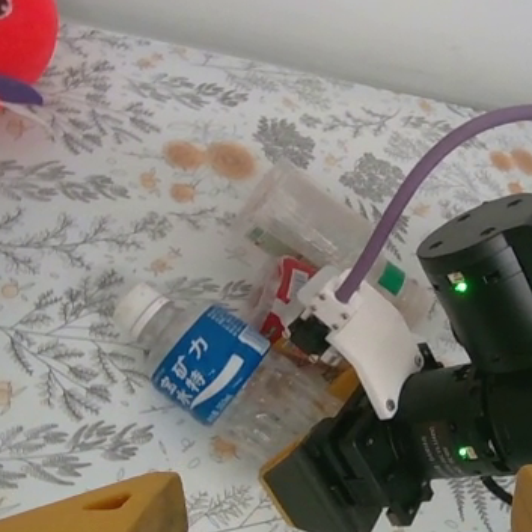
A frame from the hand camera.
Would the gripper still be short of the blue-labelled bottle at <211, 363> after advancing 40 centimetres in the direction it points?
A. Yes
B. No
B

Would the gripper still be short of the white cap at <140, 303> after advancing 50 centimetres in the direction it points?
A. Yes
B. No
B

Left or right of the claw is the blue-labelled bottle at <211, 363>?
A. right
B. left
B

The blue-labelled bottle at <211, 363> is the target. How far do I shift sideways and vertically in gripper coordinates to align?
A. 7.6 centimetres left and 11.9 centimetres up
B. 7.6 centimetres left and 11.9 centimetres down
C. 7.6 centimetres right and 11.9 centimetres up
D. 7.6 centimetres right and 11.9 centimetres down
B

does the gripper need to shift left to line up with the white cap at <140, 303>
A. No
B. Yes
B

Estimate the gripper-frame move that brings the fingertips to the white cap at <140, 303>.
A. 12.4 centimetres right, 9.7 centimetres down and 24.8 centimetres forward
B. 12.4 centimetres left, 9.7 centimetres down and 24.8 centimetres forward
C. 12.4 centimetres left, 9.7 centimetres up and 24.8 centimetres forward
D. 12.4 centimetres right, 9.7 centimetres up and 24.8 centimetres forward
B

